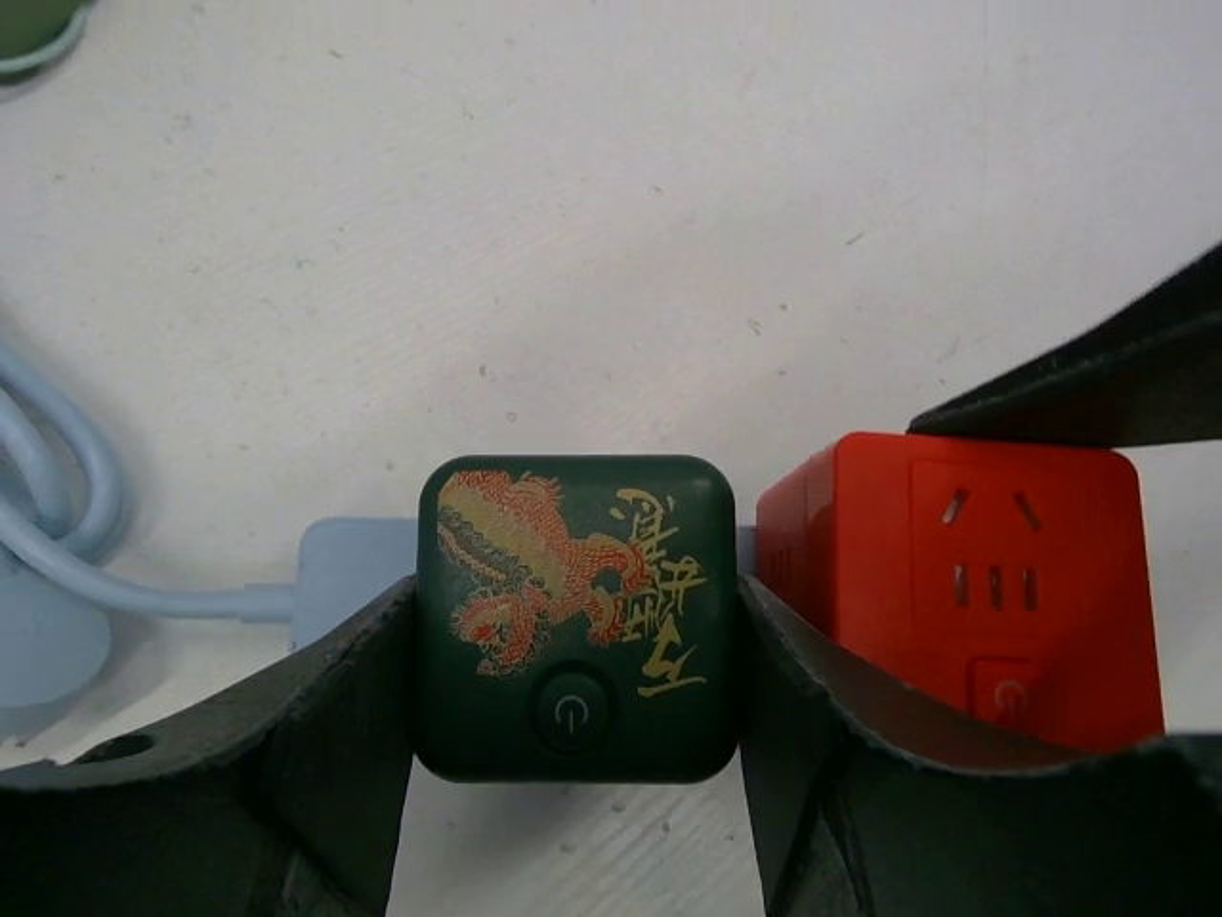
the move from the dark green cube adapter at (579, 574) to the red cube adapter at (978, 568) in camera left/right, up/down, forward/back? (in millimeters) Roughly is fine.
right: 69 millimeters, then up: 1 millimeter, then forward: 0 millimeters
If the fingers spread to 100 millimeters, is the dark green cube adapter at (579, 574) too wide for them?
no
